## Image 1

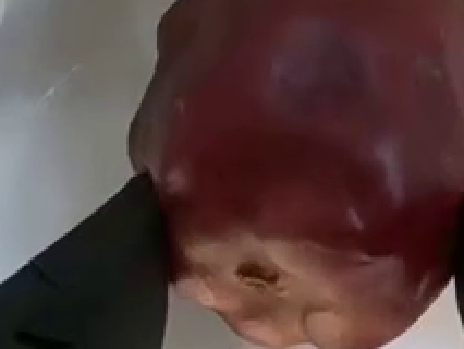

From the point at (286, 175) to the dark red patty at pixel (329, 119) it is nine millimetres.
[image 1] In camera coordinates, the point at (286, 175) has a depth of ninety millimetres.
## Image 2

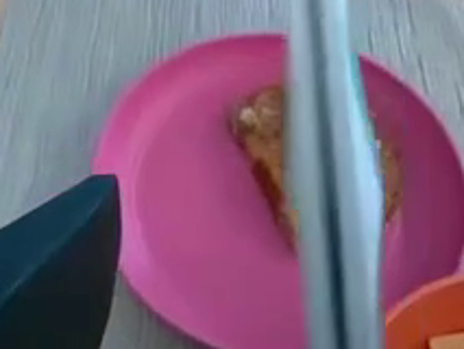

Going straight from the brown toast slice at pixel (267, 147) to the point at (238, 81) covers fifty-three millimetres.
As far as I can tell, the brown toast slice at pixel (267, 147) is three hundred eighty-five millimetres from the camera.
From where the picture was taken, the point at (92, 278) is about ninety-three millimetres away.
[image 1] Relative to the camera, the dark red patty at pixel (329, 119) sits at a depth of eighty-nine millimetres.
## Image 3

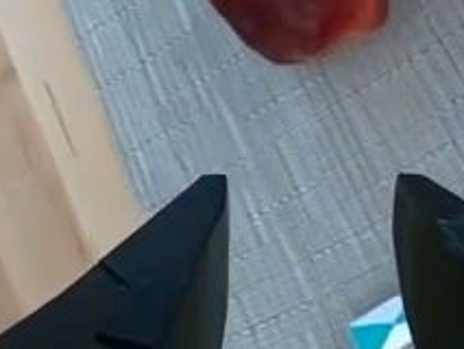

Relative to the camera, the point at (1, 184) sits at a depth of three hundred nineteen millimetres.
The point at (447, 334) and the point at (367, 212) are one hundred fifty-six millimetres apart.
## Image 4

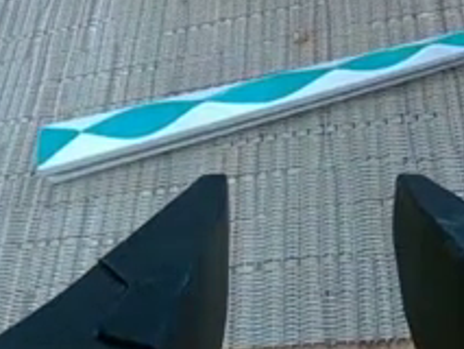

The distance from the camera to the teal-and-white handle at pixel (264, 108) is one hundred eighty-one millimetres.
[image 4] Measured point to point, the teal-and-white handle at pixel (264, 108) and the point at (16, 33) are one hundred nine millimetres apart.
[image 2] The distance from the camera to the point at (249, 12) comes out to four hundred seventy millimetres.
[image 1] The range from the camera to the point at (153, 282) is eighty-eight millimetres.
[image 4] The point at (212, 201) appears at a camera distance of ninety-five millimetres.
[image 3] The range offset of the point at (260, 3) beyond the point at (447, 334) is one hundred twenty-two millimetres.
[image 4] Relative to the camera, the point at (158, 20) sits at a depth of two hundred twenty-three millimetres.
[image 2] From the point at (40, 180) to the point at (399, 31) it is two hundred fifty-four millimetres.
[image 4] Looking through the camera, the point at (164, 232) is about eighty-four millimetres away.
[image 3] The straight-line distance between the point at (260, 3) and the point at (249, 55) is fifty-five millimetres.
